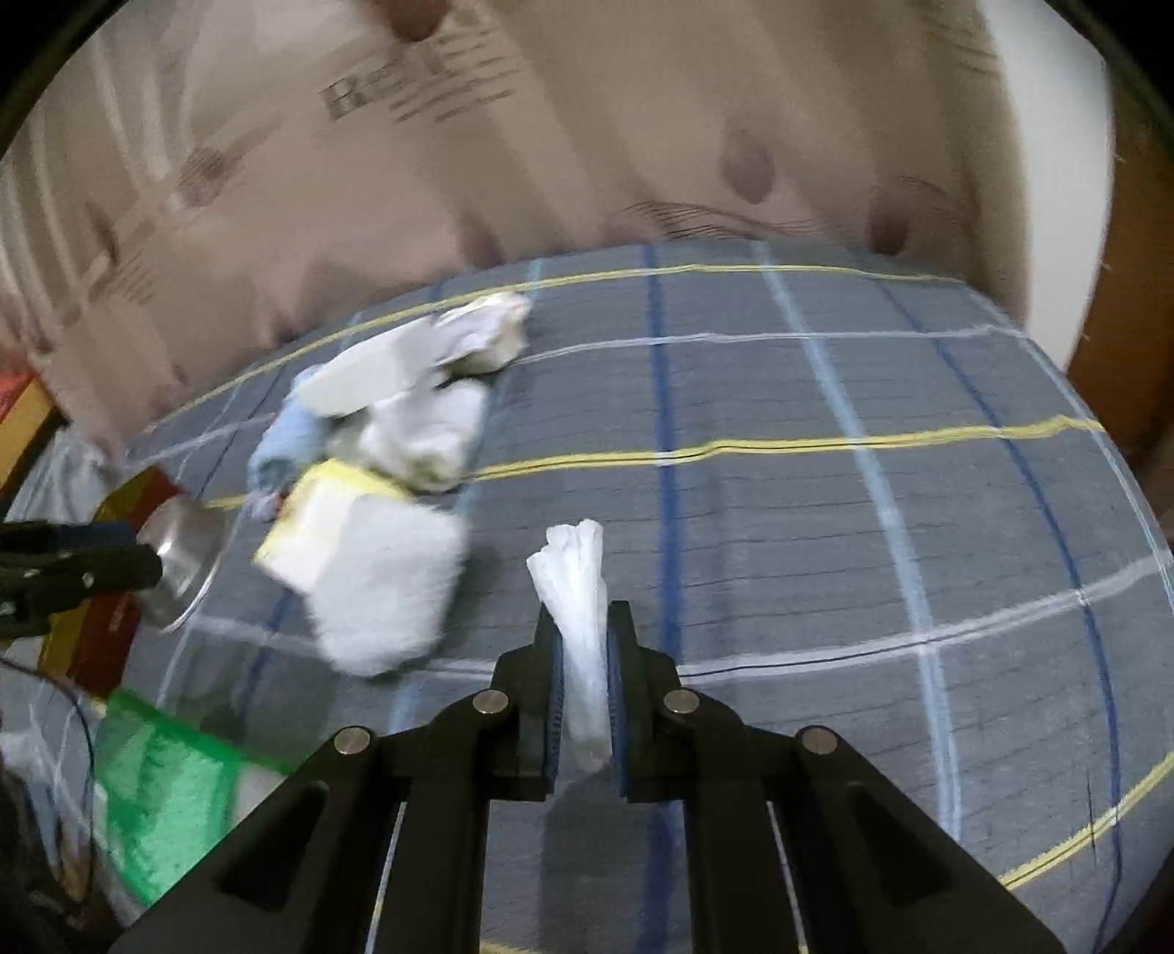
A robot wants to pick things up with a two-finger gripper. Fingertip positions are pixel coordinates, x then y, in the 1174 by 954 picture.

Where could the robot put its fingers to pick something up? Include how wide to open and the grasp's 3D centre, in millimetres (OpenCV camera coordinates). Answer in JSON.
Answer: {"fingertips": [[310, 622], [485, 547]], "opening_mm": 90, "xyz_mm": [-81, 37, 173]}

